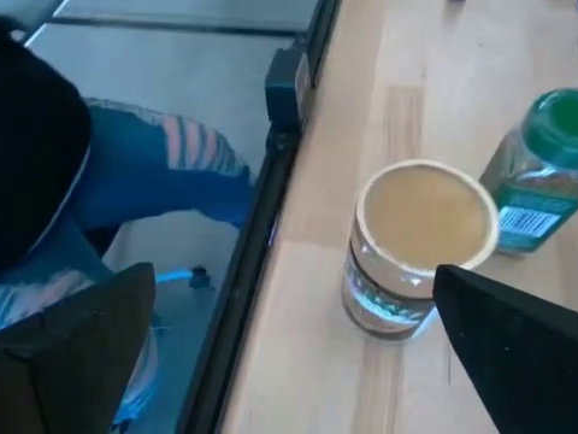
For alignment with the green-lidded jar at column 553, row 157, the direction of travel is right.
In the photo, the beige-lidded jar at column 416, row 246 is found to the right of the gripper.
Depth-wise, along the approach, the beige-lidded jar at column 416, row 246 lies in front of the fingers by five centimetres.
